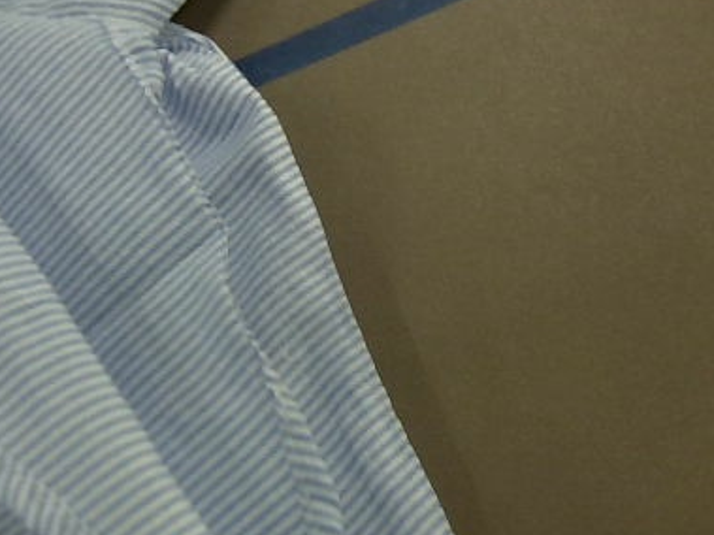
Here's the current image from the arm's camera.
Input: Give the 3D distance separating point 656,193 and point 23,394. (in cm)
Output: 13.4 centimetres
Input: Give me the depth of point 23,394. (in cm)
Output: 16.6 centimetres
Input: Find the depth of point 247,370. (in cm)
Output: 17.9 centimetres
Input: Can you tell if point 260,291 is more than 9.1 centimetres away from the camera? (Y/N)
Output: Y
